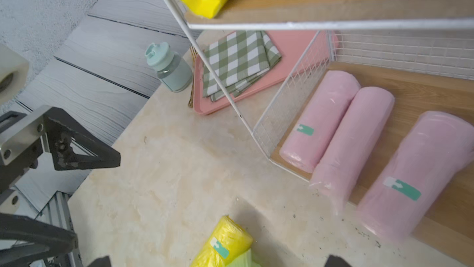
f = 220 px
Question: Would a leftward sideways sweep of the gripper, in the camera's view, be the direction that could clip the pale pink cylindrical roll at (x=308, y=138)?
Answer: no

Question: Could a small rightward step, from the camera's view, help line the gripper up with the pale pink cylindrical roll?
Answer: yes

